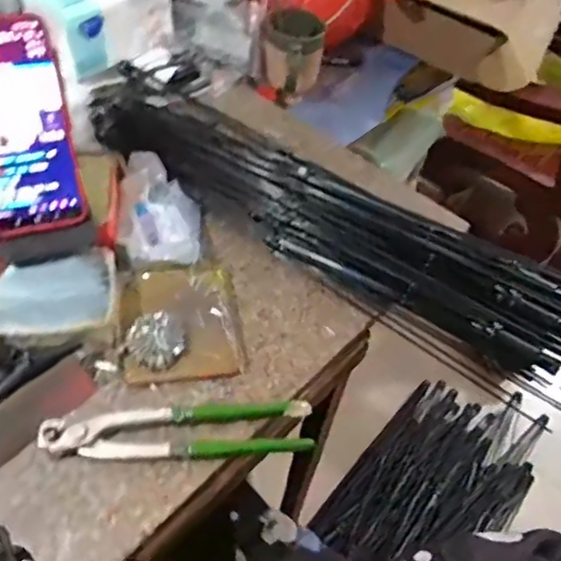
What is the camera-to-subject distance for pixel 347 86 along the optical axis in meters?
1.028

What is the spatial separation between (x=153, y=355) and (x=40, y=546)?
0.160 meters

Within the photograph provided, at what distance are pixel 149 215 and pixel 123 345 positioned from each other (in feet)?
0.448

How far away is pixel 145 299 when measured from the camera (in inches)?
22.21

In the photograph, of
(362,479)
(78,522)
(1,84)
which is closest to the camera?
(78,522)

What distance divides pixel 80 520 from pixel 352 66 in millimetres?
821

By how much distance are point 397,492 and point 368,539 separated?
10.6 cm

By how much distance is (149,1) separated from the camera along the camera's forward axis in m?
0.728

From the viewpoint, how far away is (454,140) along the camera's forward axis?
1.594 m

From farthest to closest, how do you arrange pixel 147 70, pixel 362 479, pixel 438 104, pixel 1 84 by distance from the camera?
pixel 438 104
pixel 362 479
pixel 147 70
pixel 1 84

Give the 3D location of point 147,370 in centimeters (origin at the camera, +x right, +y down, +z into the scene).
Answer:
(-10.9, 7.4, 51.3)

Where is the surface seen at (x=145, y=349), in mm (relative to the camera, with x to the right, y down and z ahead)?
(-111, 57, 514)

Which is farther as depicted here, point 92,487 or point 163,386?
point 163,386

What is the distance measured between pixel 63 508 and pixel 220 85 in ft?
1.838

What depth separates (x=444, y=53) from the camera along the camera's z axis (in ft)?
3.378

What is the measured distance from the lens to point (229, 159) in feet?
2.165

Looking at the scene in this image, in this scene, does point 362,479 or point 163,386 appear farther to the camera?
point 362,479

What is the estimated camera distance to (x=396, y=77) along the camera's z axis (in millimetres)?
1011

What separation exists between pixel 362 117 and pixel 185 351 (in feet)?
2.108

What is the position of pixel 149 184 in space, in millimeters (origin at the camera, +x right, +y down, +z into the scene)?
(-129, -94, 608)

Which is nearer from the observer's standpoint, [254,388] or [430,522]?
[254,388]

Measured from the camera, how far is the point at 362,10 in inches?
36.78

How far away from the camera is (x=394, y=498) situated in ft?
3.995
